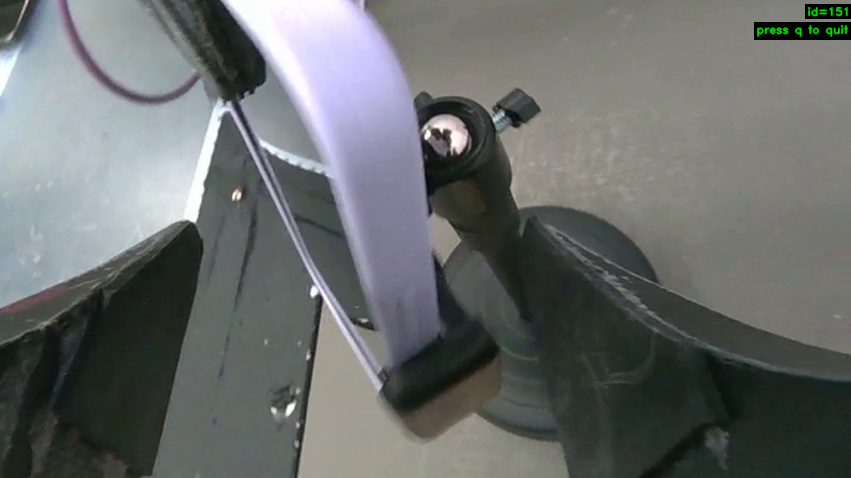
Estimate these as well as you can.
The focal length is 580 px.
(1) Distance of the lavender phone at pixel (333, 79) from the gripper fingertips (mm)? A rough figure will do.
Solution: About 90 mm
